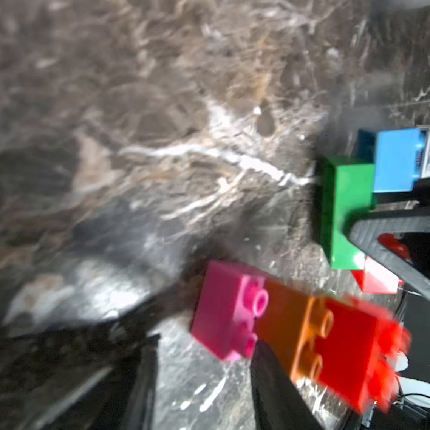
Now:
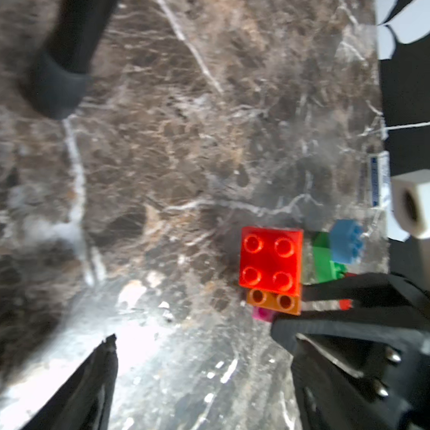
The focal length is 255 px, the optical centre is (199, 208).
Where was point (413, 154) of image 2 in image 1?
out of view
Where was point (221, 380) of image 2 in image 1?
[200, 409]
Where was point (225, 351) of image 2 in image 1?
[210, 371]
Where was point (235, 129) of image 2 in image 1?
[264, 37]
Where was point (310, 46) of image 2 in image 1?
out of view
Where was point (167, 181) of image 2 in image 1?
[131, 98]
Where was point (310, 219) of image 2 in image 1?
hidden
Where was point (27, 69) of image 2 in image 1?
out of view
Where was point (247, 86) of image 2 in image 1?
out of view
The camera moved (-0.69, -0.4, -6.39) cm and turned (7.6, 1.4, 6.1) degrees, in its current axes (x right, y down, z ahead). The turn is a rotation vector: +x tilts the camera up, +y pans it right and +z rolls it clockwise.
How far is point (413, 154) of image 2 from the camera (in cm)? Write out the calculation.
Match in image 1: out of view, so can't triangulate
Estimated depth: about 56.4 cm
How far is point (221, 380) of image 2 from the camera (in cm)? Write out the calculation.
Match in image 1: (200, 409)
Lens distortion: small, but non-square pixels can throw off triangulation
Estimated depth: about 17.5 cm
